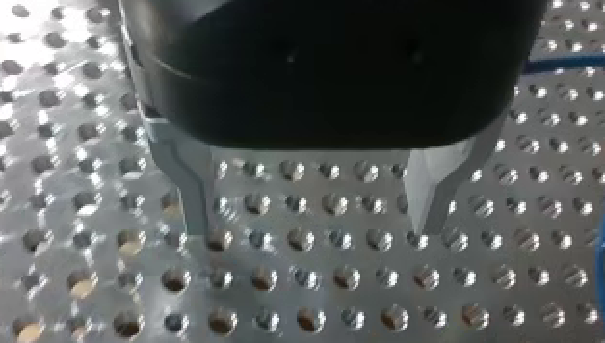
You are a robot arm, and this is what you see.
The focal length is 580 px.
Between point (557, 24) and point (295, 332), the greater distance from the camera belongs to point (557, 24).
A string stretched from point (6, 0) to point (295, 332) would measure 16.9 centimetres.
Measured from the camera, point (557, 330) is 20.1 centimetres away.
